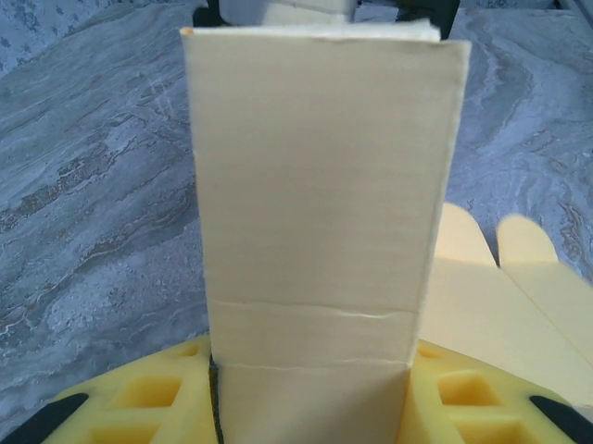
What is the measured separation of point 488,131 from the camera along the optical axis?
1.055 ft

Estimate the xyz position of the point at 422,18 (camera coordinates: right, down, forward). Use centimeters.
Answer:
(5.2, -8.9, 15.6)

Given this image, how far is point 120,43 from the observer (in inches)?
19.79

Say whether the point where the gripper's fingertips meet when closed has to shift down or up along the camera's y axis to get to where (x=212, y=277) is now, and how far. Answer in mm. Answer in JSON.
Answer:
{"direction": "up", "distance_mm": 26}

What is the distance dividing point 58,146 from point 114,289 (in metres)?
0.198

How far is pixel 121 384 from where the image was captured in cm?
6.4

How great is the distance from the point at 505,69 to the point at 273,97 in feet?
1.422

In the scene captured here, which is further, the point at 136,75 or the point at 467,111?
the point at 136,75

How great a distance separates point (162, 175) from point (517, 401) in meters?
0.305

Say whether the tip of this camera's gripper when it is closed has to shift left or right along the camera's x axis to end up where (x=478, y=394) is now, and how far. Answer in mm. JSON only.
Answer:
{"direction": "right", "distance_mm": 30}

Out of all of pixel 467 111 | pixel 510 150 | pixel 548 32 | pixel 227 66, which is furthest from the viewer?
pixel 548 32

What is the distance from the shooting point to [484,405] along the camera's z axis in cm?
6.1

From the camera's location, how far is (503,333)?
182 millimetres

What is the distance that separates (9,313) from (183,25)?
460 millimetres

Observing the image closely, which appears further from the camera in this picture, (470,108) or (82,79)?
(82,79)

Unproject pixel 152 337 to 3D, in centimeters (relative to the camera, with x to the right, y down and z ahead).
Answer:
(-8.9, 6.8, 21.6)

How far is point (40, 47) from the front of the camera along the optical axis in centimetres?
54.5

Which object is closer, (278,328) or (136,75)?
(278,328)

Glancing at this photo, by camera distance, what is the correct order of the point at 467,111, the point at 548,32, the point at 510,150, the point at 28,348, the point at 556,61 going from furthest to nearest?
the point at 548,32
the point at 556,61
the point at 467,111
the point at 510,150
the point at 28,348

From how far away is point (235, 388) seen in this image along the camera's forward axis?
0.072 metres

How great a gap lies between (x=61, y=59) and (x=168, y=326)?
454 millimetres

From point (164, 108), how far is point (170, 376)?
0.368m

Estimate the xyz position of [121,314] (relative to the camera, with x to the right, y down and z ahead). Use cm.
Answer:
(-11.3, 5.8, 22.7)

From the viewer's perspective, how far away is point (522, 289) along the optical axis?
0.206 meters

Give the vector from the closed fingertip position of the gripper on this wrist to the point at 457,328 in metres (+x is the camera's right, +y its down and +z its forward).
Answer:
(0.079, 0.019, 0.092)

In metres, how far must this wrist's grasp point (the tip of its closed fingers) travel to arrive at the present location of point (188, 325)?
0.147

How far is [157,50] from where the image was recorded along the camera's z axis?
48.1 centimetres
